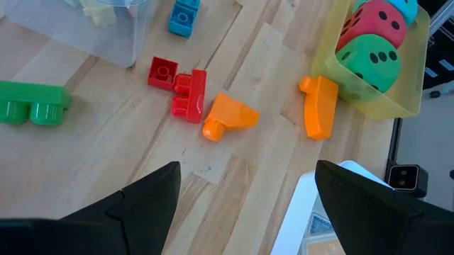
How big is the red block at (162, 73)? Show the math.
Real span ≈ 3.7 cm
Opposite edges: (159, 87), (166, 59)
Span in pixels = √((166 - 159)² + (87 - 59)²) = 29 px
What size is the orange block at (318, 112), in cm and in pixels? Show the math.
Real span ≈ 10.0 cm
Opposite edges: (318, 76), (318, 139)
Span in pixels = 139 - 76 = 63 px
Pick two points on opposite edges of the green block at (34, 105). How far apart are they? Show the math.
Real span ≈ 3.9 cm
Opposite edges: (34, 122), (35, 84)
Span in pixels = √((35 - 34)² + (122 - 84)²) = 38 px
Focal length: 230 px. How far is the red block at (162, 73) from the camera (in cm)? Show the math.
Depth = focal length · real span / span in pixels = 230 · 3.7 / 29 = 29.3 cm
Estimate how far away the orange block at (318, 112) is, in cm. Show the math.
Depth = focal length · real span / span in pixels = 230 · 10.0 / 63 = 36.5 cm
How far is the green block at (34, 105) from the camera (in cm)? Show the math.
Depth = focal length · real span / span in pixels = 230 · 3.9 / 38 = 23.6 cm
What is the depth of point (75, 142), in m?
0.257
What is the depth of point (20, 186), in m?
0.231
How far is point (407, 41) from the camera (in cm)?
46.2
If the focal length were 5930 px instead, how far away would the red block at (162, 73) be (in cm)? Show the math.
Depth = focal length · real span / span in pixels = 5930 · 3.7 / 29 = 756.6 cm
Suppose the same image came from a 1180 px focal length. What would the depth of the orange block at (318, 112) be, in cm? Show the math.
Depth = focal length · real span / span in pixels = 1180 · 10.0 / 63 = 187.3 cm
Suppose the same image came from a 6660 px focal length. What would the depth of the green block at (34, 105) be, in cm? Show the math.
Depth = focal length · real span / span in pixels = 6660 · 3.9 / 38 = 683.5 cm
